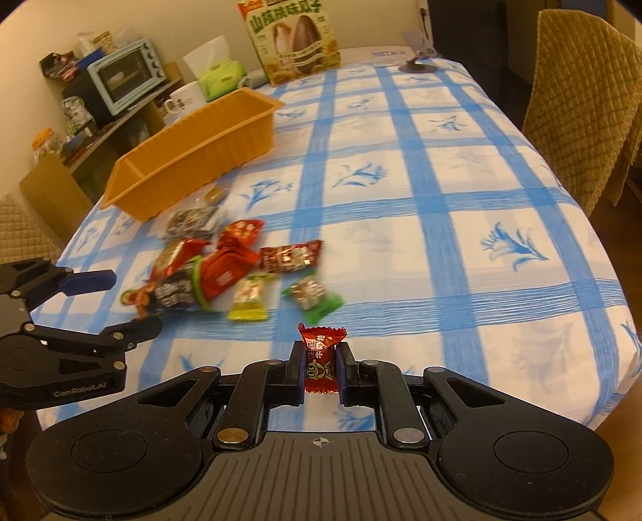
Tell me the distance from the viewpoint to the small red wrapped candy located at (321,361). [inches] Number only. 5.3
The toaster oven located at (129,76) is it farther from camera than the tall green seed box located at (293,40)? yes
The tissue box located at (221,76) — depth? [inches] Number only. 26.5
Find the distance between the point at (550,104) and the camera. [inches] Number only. 22.0
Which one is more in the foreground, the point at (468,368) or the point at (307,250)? point at (468,368)
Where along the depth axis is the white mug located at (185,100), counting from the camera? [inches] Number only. 24.2
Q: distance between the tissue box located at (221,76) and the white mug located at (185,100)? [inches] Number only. 5.6
